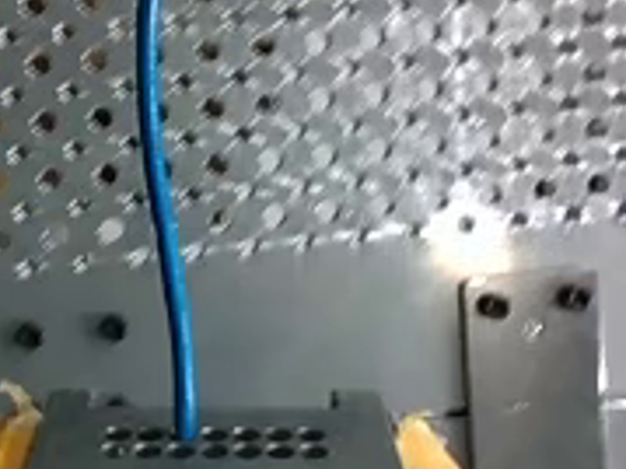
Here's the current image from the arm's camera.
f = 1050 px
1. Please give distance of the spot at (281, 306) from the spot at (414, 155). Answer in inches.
They're about 2.9 inches apart.
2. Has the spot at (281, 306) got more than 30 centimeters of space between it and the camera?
Yep
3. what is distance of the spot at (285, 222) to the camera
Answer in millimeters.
Looks like 385 millimeters.
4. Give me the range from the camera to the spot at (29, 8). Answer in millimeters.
368 millimeters, roughly.
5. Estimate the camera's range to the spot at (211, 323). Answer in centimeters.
That's 38.1 centimeters.
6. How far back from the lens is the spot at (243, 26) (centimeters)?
Looks like 37.9 centimeters.
